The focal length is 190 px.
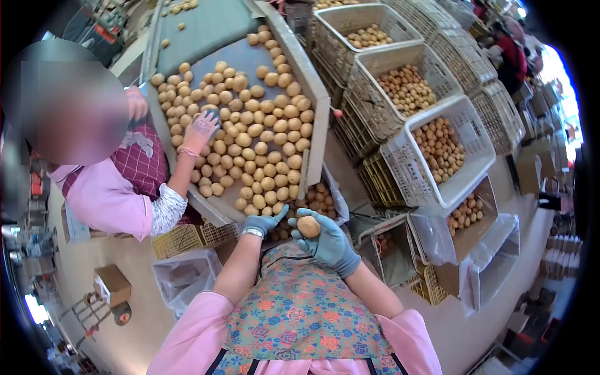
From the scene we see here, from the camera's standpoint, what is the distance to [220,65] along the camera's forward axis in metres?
0.535

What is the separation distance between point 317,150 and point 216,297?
45.8 cm

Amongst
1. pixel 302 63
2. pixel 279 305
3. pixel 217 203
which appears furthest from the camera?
pixel 217 203

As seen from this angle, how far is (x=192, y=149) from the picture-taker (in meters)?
0.498

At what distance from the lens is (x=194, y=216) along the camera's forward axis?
2.383 feet

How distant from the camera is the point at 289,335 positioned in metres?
0.221

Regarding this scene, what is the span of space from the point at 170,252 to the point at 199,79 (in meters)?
1.253

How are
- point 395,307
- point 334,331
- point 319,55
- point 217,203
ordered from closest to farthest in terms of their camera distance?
point 334,331, point 395,307, point 217,203, point 319,55

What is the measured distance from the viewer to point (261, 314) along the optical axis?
0.852ft

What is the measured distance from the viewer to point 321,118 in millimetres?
540

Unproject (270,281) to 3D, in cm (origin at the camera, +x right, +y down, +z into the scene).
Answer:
(-4.7, 18.8, 37.2)

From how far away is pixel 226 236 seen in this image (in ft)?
3.999

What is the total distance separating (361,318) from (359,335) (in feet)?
0.128

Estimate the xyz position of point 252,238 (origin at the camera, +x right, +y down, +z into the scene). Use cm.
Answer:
(-11.3, 13.0, 52.0)

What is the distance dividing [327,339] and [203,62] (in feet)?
2.962

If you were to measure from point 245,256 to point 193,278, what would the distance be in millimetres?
882

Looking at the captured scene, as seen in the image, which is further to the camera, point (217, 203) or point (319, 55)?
point (319, 55)

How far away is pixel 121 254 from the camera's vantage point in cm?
140.8

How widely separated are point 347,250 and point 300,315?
198mm

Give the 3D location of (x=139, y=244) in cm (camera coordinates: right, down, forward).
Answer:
(-154.3, 53.2, 143.4)

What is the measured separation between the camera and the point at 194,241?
3.996 feet

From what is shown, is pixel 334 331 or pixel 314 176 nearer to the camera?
pixel 334 331

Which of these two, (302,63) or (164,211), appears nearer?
(164,211)
